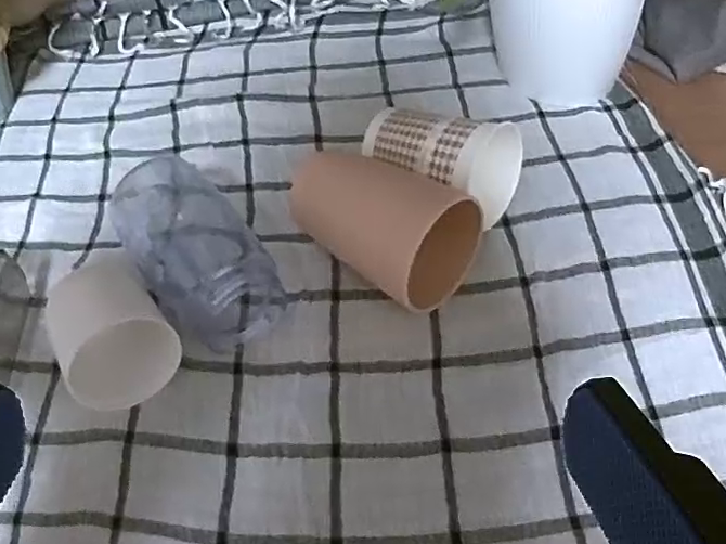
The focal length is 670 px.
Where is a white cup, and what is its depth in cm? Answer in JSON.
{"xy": [117, 351], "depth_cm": 34.7}
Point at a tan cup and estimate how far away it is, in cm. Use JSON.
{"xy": [393, 224], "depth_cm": 36.6}
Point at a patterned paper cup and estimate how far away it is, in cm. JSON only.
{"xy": [472, 156], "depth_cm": 39.9}
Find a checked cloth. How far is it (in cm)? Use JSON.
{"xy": [339, 532], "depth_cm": 30.3}
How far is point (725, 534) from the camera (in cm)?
6.2
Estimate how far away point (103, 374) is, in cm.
35.0
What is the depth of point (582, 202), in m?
0.44
